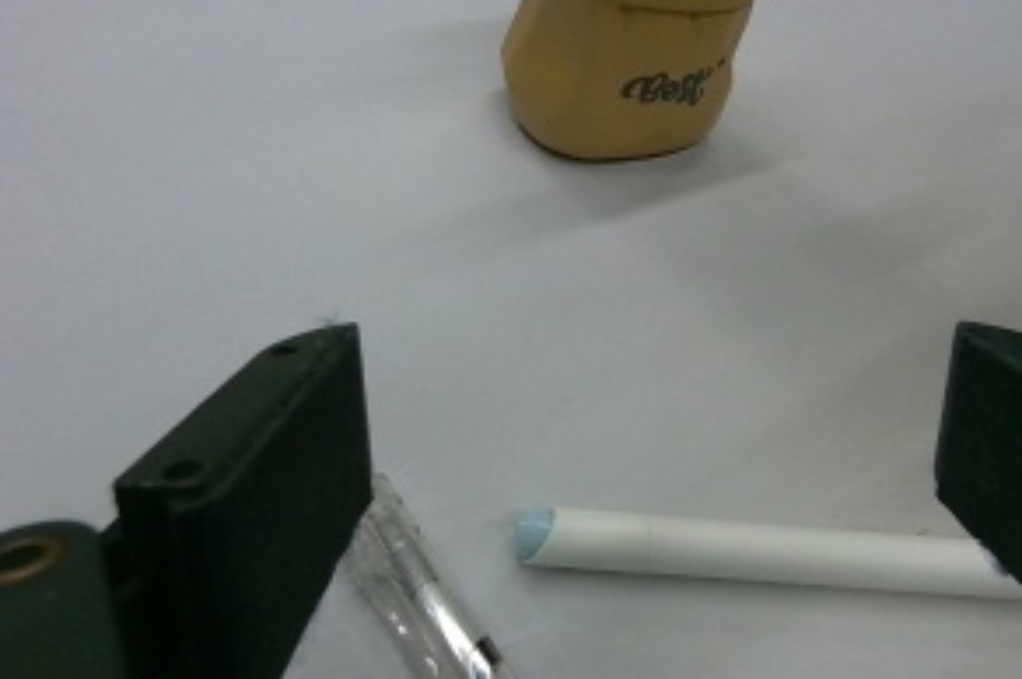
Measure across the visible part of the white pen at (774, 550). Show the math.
Actual span ≈ 1.2 cm
Endpoints: (772, 581), (776, 525)
Span in pixels = √((776 - 772)² + (581 - 525)²) = 56 px
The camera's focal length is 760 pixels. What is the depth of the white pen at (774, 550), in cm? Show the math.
Distance from the camera = focal length · actual span / span in pixels = 760 · 1.2 / 56 = 16.3 cm
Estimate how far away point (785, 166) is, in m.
0.295
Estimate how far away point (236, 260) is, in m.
0.212
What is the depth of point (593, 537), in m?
0.162
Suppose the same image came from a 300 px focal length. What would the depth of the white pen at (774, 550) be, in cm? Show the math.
Distance from the camera = focal length · actual span / span in pixels = 300 · 1.2 / 56 = 6.4 cm
